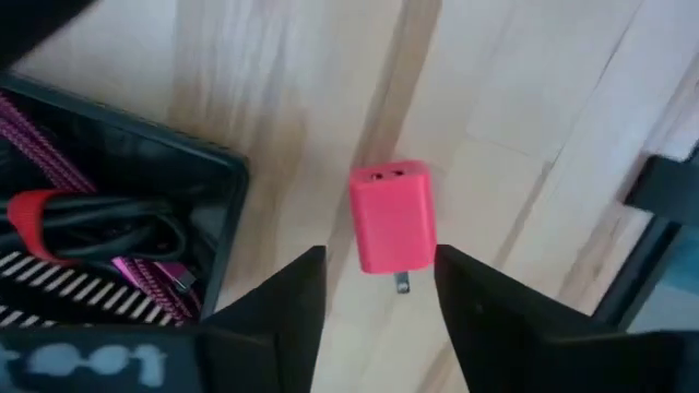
Aligning the claw with the red-pink block in the end effector's frame takes 0.4 centimeters to the right and 0.4 centimeters up.
The planar move that aligns the end effector with the black bin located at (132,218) is 9.6 centimeters to the left and 0.2 centimeters up.
